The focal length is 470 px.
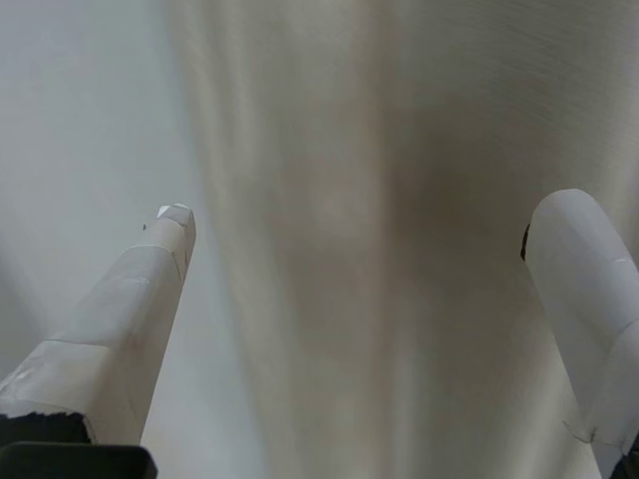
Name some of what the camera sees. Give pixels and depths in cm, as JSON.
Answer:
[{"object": "curtain folds", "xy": [366, 129], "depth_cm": 23.5}]

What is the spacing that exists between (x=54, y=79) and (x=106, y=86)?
0.03 meters

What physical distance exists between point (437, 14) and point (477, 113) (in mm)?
50

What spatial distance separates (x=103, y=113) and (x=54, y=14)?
0.163 ft

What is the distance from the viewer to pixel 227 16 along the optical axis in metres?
0.21

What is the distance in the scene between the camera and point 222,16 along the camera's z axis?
0.21 m

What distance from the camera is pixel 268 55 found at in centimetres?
21.9

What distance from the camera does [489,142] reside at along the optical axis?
0.756 feet

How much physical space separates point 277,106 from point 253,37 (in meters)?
0.03

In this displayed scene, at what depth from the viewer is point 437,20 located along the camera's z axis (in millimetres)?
201

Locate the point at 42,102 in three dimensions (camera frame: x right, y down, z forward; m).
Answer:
(-0.148, -0.073, 0.249)

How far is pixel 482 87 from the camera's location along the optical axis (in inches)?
8.48

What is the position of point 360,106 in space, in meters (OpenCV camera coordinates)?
(0.020, -0.065, 0.228)

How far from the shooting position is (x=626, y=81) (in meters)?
0.20

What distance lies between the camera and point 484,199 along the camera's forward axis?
247 millimetres
